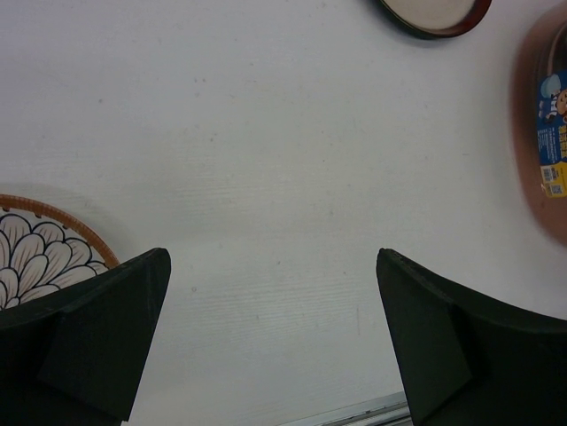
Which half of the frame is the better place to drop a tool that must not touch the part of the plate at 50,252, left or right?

right

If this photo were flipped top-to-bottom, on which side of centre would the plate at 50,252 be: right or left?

left

